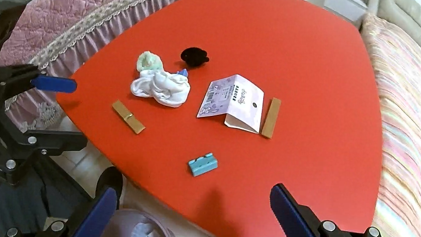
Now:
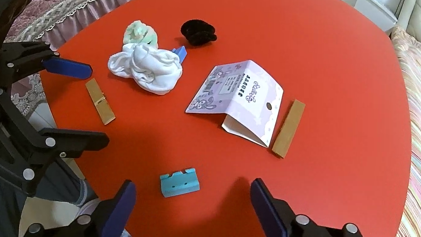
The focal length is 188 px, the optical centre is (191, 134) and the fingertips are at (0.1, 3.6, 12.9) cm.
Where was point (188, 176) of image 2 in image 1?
[208, 158]
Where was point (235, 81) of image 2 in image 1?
[228, 91]
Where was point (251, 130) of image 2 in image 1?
[245, 122]
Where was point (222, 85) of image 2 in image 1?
[220, 95]
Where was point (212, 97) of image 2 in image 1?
[215, 104]
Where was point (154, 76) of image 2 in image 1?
[170, 94]
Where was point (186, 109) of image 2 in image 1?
[197, 114]
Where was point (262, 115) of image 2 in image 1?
[251, 111]
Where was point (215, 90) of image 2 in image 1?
[215, 99]
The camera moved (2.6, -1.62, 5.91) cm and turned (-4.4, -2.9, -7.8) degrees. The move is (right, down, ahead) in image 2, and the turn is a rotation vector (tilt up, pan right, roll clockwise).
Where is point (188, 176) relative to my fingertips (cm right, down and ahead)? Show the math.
In image 1: (208, 158)
Lens distortion: small
Without the rotation = (208, 158) rotated by (4.4, 2.9, 7.8) degrees = (215, 146)
Disparity in y = 146 - 176 = -30 px
Pixels from centre = 146 - 134 = 12 px
Depth = (focal length * move down - pixels from centre * move ahead) / disparity = (188 * (-1.62) - 12 * 5.91) / (-30) = (-304.56 - 70.92) / (-30) = -375.48 / (-30) = 12.5 cm
Right of the camera = (x - centre x) * depth / focal length = (188 - 191) * 12.5 / 188 = -0.2 cm
Down from the camera = (y - centre y) * depth / focal length = (176 - 134) * 12.5 / 188 = 2.8 cm
From the fingertips = (right, down, depth) - fingertips = (-0.2, 2.8, 12.5) - (0.1, 3.6, 12.9) = (-0.3, -0.8, -0.4) cm
Is that point where the fingertips would close? yes
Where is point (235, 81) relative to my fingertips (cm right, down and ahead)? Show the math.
In image 1: (228, 91)
Lens distortion: too large to triangulate
Estimated depth ~ 14.4 cm
Right of the camera ~ 3.5 cm
Down from the camera ~ -4.3 cm
From the fingertips = (right, down, depth) - fingertips = (3.5, -4.3, 14.4) - (0.1, 3.6, 12.9) = (3.4, -7.9, 1.5) cm
Is that point where the fingertips would close? no
